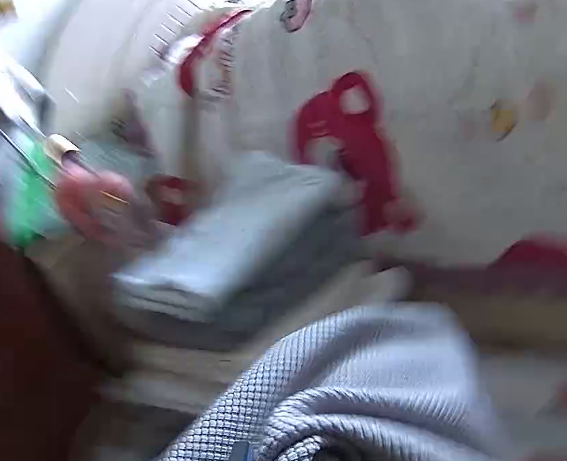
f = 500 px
| the point at (125, 97) camera distance | 103.8 centimetres |
| lens-to-point at (230, 248) distance | 55.8 centimetres |
| depth order the point at (470, 83) vs the point at (374, 220) - farther | the point at (374, 220) |
